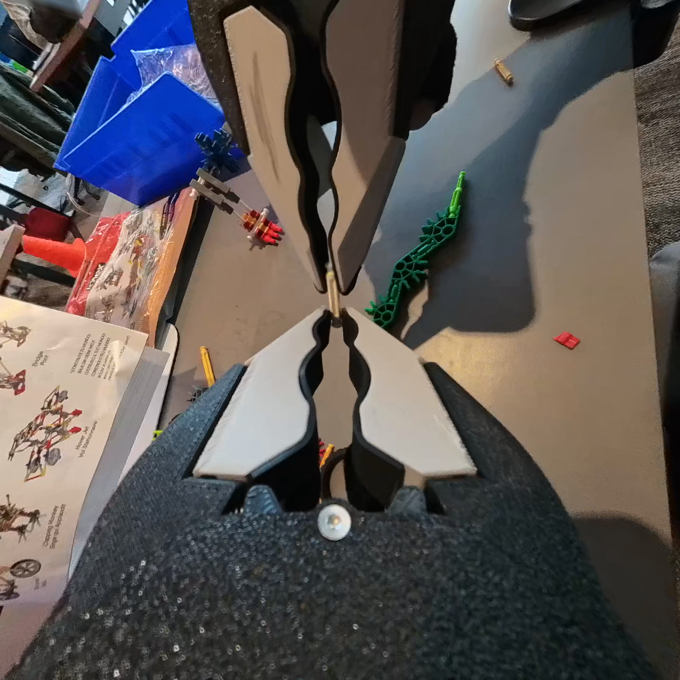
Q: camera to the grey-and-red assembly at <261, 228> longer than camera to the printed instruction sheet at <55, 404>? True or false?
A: true
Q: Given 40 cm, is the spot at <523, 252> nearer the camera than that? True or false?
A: true
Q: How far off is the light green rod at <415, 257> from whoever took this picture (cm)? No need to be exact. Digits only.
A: 20
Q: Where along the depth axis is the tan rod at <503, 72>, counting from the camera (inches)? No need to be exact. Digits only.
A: 8
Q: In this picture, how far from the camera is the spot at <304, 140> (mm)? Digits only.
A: 120
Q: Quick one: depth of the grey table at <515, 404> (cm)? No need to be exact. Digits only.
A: 15
